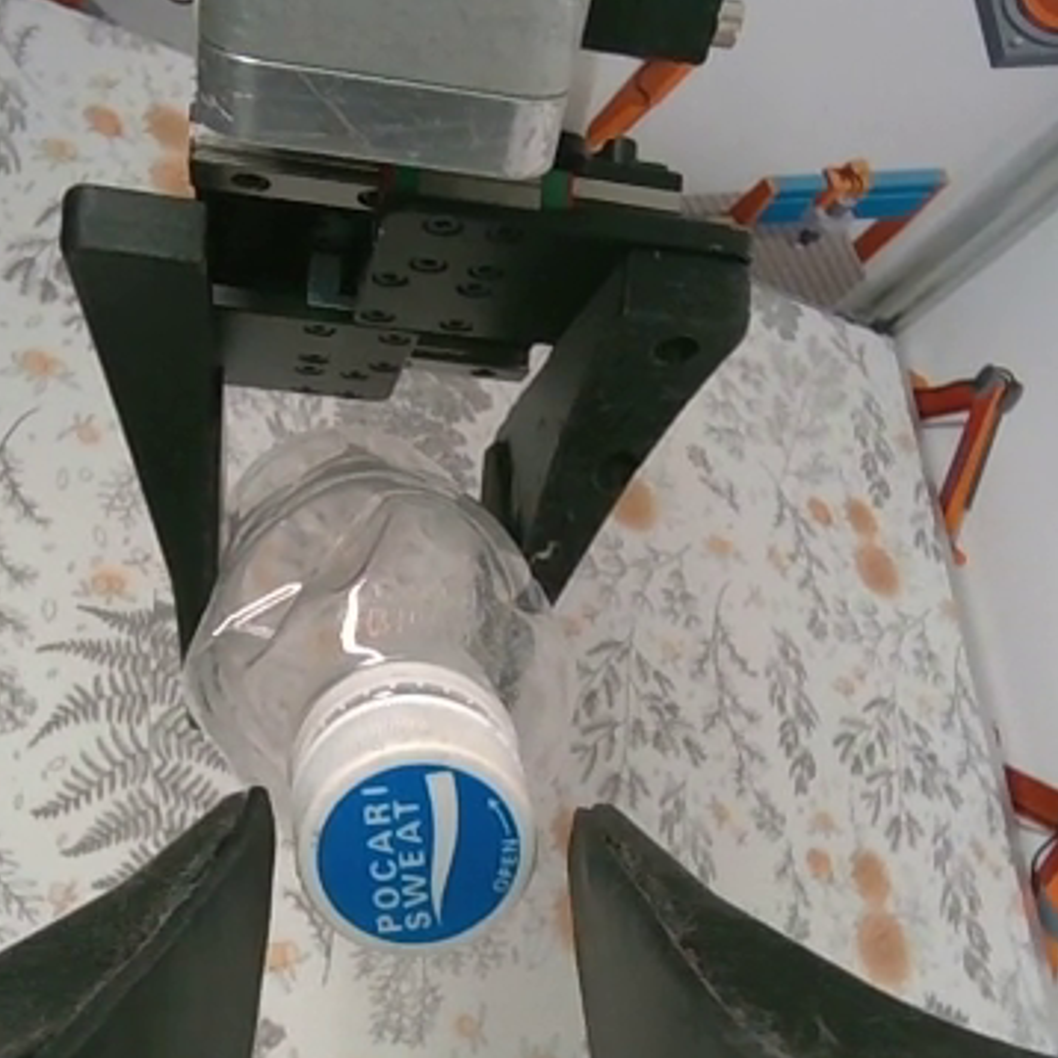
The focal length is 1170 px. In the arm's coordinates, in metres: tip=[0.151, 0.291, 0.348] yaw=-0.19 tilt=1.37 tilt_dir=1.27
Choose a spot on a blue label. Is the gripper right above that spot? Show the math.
Blue label: at (421, 846)
Spot straight below the gripper: (417, 827)
Gap right in the image ≈ -0.003 m
Gap up in the image ≈ -0.005 m
Image right, in the arm's axes = (cos(yaw), sin(yaw)) = (cos(-0.19), sin(-0.19)) = (0.982, -0.189)
Image up, in the arm's axes = (-sin(yaw), cos(yaw)) = (0.189, 0.982)
Move = gap right · image right + gap up · image up = -0.003 · (0.982, -0.189) + (-0.005) · (0.189, 0.982) = (-0.004, -0.004) m
Goal = tip + move = (0.151, 0.291) + (-0.004, -0.004) = (0.147, 0.287) m
Distance to move = √((-0.004)² + (-0.004)²) = 0.006 m
Lined up (within 0.02 m)? 0.006 < 0.02, so yes
